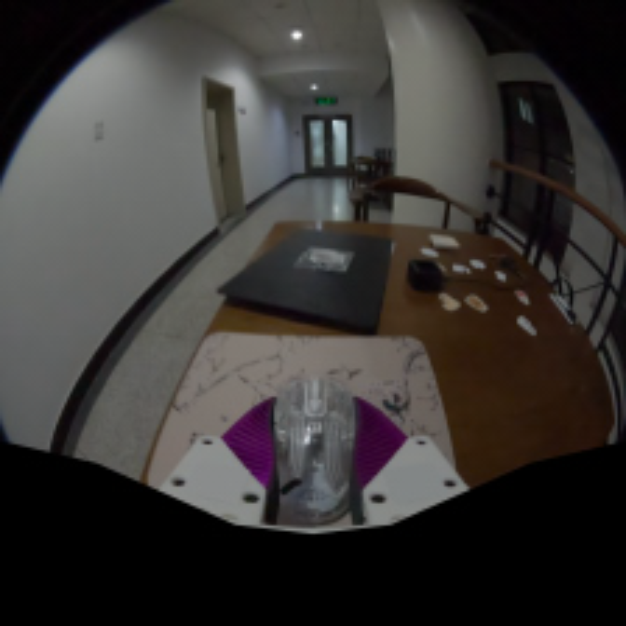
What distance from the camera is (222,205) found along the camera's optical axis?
3082 mm

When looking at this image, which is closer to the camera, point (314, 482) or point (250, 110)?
point (314, 482)

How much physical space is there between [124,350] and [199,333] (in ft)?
1.99

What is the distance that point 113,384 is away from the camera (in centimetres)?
104.0

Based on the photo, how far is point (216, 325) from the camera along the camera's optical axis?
0.31m

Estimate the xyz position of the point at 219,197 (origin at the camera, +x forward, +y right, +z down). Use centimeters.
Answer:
(296.9, -131.4, -160.8)

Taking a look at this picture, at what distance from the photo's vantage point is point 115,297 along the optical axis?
1.28 metres

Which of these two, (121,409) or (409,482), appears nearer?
(409,482)

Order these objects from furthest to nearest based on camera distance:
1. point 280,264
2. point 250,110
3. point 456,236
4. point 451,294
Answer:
point 250,110 > point 456,236 > point 280,264 > point 451,294

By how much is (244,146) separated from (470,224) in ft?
10.97

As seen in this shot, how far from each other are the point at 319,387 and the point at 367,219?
1247 mm

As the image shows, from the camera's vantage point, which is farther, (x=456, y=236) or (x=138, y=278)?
(x=138, y=278)

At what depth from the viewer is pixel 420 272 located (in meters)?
0.34

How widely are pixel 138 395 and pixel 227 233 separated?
232.7cm

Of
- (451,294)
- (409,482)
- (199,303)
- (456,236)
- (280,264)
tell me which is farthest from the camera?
(199,303)

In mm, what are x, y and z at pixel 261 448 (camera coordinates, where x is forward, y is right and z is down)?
(112, -27, 72)

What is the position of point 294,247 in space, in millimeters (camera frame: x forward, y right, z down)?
(467, -36, -127)

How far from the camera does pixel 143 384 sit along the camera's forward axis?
1.07 m

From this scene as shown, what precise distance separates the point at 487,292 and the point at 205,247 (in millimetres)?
2707

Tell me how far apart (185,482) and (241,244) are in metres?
2.63

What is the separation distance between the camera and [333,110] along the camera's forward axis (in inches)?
186.36

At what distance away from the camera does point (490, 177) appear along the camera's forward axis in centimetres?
105.0

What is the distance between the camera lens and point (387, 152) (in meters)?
4.78
